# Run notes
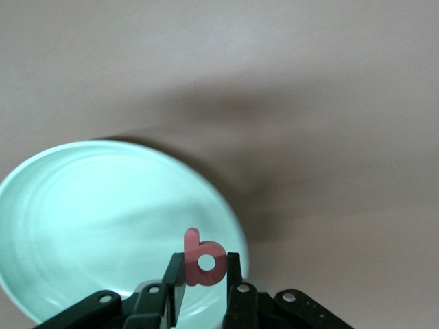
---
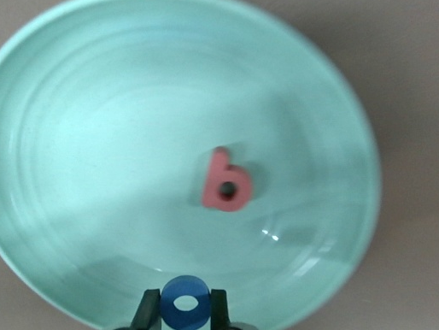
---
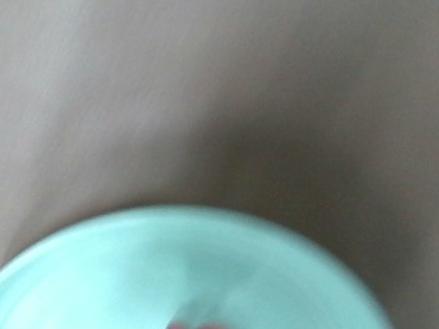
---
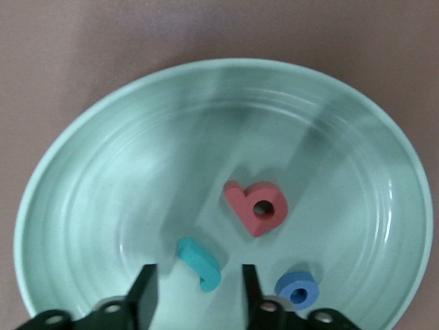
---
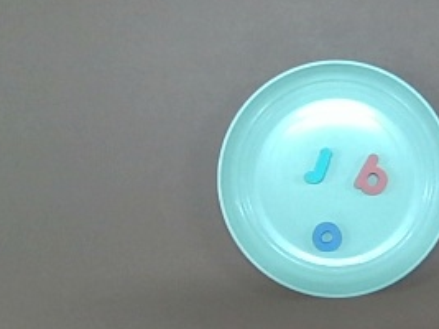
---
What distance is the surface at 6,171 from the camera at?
It's 59.3 centimetres away.

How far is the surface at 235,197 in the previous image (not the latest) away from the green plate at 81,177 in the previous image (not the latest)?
They're about 7.3 centimetres apart.

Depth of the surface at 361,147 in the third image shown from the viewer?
It's about 22.4 centimetres away.

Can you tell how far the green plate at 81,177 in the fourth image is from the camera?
14.2 centimetres from the camera.

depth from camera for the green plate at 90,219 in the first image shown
It's about 21.7 centimetres away.

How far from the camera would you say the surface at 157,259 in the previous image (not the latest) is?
Close to 16.6 centimetres.

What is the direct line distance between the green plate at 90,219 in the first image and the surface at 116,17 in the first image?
I'd say 15.3 centimetres.

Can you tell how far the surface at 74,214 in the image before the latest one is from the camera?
14.9 centimetres.

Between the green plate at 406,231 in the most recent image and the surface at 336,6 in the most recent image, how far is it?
I get 20.3 centimetres.

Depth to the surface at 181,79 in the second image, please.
About 15.4 centimetres from the camera.

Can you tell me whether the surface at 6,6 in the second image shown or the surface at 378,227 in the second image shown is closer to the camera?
The surface at 6,6 in the second image shown, I think.

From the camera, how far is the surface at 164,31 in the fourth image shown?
Around 13.3 centimetres.

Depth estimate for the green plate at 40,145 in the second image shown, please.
Approximately 16.7 centimetres.

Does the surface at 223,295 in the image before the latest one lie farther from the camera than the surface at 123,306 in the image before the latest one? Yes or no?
yes

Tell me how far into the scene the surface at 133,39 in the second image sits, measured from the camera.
I'd estimate 14.4 centimetres.

